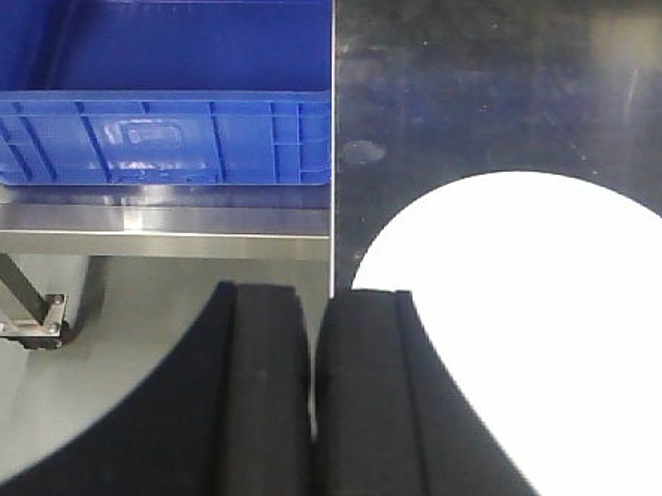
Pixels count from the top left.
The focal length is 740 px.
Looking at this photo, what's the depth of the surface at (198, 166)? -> approximately 85.7 centimetres
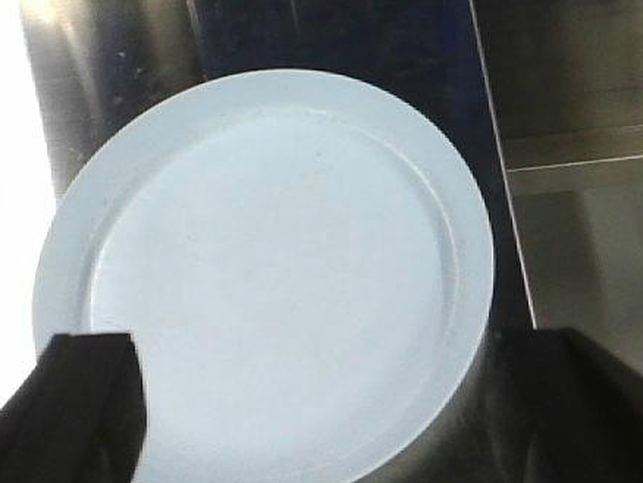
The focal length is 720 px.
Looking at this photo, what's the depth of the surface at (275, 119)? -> approximately 32.9 centimetres
